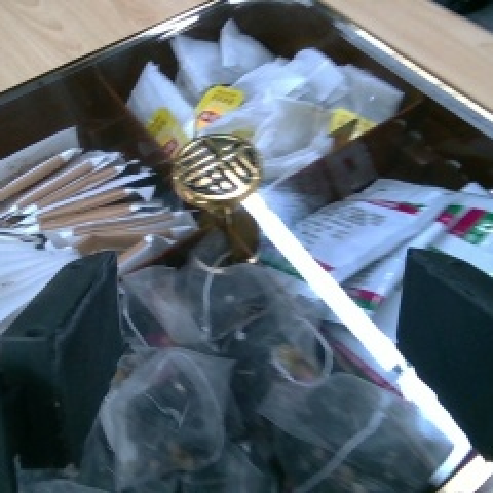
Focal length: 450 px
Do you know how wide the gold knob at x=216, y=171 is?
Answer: about 3 cm
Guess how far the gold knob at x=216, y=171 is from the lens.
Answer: about 16 cm
